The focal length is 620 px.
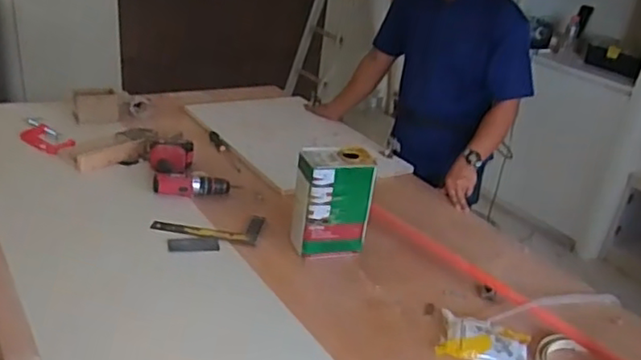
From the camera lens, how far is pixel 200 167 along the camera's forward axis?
1760mm

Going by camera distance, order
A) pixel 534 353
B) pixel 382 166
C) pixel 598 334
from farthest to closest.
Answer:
1. pixel 382 166
2. pixel 598 334
3. pixel 534 353

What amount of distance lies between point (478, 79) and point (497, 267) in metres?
0.65

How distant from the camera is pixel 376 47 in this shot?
6.898 ft

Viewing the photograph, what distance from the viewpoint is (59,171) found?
1.61 meters

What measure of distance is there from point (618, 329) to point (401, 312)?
0.48 meters

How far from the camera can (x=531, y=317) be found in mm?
1216

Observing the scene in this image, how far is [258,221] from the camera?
148.7cm

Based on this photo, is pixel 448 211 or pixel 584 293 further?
pixel 448 211

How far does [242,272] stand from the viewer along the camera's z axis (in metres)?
1.26

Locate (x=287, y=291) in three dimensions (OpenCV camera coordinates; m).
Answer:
(-0.068, 0.234, 1.274)

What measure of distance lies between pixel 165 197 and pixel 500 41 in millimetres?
1035

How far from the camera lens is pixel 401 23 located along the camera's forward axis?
202.0cm

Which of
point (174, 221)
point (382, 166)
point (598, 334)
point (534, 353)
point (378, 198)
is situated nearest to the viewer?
point (534, 353)

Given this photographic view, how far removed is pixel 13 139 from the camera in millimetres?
1733

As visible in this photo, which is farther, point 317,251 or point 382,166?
point 382,166

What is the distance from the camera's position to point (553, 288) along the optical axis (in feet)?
4.59

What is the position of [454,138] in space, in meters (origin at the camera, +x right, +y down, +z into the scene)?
(0.417, -0.122, 1.959)

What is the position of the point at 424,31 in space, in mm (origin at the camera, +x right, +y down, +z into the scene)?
(318, -449, 1960)

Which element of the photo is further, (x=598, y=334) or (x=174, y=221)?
(x=174, y=221)

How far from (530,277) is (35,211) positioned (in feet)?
3.86

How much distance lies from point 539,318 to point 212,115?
1.35 m

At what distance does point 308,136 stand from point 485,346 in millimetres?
1135
